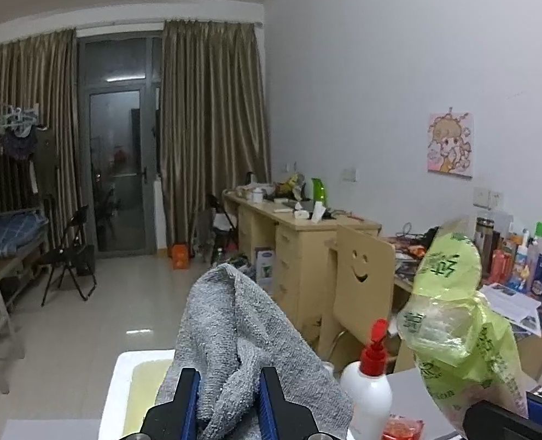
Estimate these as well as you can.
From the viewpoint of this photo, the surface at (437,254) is 12 cm away.
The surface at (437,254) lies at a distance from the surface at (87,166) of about 385 cm.
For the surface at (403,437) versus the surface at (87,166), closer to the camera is the surface at (403,437).
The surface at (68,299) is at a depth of 241 cm.
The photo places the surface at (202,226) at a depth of 332 cm.
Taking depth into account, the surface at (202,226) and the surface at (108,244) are 122 cm apart.
